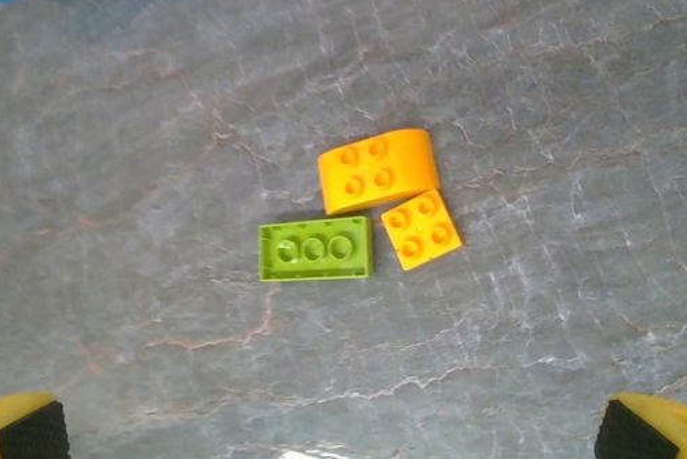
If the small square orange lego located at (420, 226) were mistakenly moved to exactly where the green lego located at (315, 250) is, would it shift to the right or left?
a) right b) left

b

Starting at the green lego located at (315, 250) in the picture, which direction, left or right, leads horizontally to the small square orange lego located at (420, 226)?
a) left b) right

b

